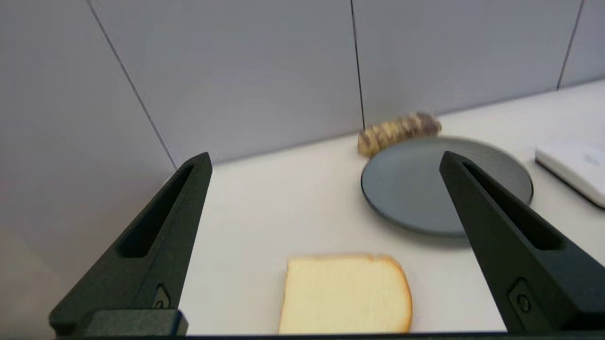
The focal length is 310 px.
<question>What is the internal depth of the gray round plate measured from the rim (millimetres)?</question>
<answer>15</answer>
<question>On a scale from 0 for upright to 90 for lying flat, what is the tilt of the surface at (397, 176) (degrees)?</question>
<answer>85</answer>
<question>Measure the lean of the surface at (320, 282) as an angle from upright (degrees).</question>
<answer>89</answer>
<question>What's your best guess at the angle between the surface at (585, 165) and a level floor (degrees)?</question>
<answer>3</answer>
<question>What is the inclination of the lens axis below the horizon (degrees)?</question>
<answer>34</answer>
